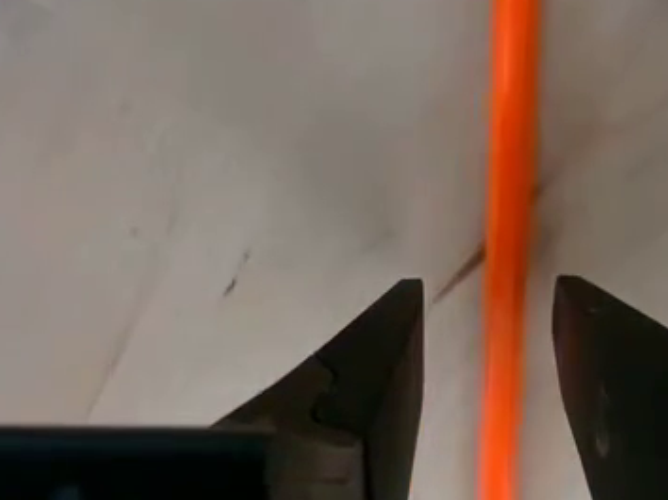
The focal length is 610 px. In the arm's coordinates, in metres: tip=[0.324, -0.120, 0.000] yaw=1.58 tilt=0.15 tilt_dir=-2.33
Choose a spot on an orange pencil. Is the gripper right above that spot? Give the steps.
Orange pencil: at (499, 244)
Spot straight below the gripper: (475, 284)
Error right in the picture ~ 0.004 m
Error up in the picture ~ 0.009 m
Picture right, in the arm's axes = (cos(yaw), sin(yaw)) = (cos(1.58), sin(1.58)) = (-0.009, 1.000)
Picture up, in the arm's axes = (-sin(yaw), cos(yaw)) = (-1.000, -0.009)
Move = error right * picture right + error up * picture up = 0.004 * (-0.009, 1.000) + 0.009 * (-1.000, -0.009) = (-0.009, 0.004) m
Target = tip + move = (0.324, -0.120) + (-0.009, 0.004) = (0.315, -0.116) m
Length of the move = sqrt((-0.009)**2 + 0.004**2) = 0.010 m
Lined up (within 0.02 m)? 0.010 < 0.02, so yes
